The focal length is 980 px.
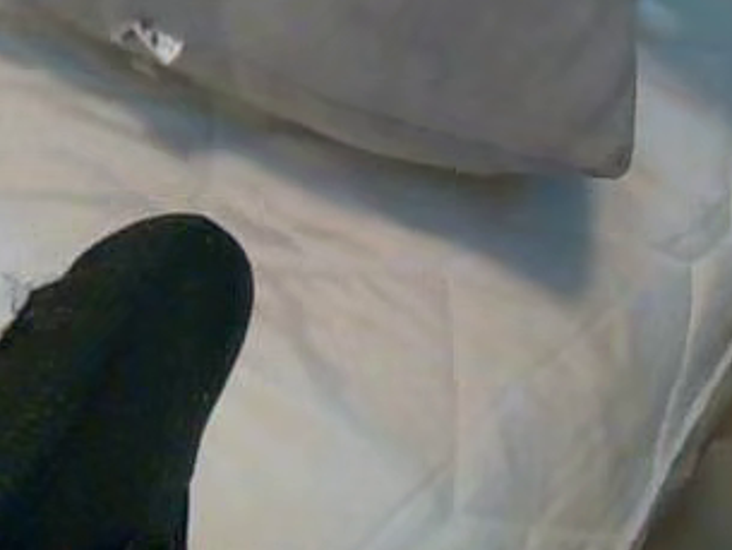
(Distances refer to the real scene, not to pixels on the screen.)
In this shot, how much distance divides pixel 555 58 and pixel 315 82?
0.274ft

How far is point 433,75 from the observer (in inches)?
12.51

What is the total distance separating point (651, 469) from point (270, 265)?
168 mm

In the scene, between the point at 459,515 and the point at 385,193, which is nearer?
the point at 459,515

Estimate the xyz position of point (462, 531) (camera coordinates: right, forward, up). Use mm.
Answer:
(33, 335, -86)

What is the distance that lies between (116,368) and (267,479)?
0.847 ft

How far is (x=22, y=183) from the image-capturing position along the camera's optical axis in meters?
0.384

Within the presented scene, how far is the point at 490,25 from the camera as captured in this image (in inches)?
12.09

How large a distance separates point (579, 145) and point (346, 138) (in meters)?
0.089

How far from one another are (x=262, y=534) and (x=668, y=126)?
242 mm

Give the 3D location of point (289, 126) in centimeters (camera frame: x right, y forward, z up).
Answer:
(-3.1, 40.1, 6.0)

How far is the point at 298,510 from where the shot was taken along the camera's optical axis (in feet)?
1.060

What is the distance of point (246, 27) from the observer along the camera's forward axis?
33.8cm

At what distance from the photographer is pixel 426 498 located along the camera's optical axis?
1.099 feet

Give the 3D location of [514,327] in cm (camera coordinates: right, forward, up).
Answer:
(5.5, 36.6, -2.0)

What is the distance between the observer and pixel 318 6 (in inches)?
12.74

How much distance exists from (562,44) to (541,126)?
0.088 feet

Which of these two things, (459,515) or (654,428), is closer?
(459,515)

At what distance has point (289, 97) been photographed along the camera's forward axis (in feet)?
1.149

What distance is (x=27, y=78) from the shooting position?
415 millimetres
